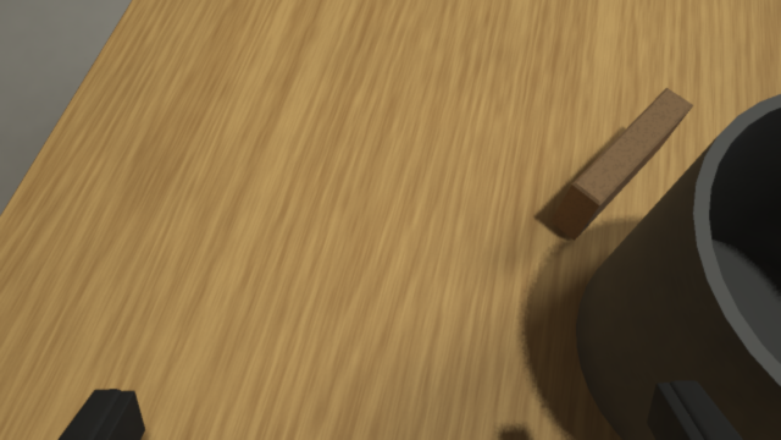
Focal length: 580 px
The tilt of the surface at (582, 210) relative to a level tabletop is 90 deg.
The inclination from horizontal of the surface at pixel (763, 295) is 0 deg.
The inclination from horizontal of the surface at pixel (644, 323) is 90 deg.
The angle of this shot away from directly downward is 26 deg.
